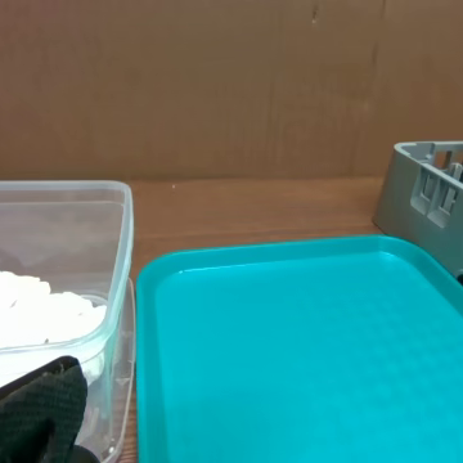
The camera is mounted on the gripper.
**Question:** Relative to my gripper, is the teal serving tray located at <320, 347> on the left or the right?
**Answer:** Right.

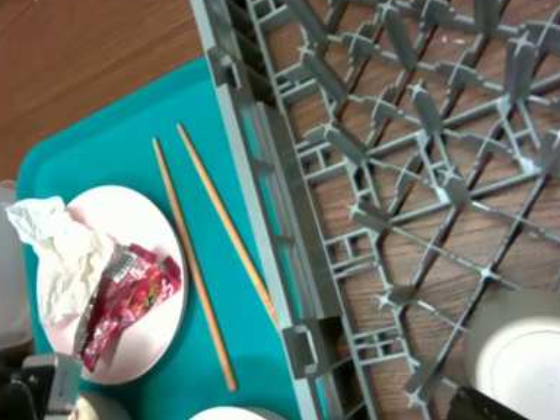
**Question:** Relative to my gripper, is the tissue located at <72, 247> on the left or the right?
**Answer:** Left.

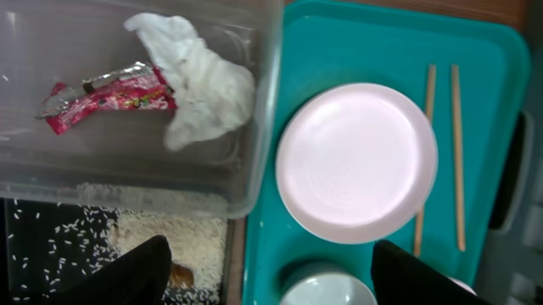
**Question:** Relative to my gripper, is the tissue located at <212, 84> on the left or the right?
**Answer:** Left.

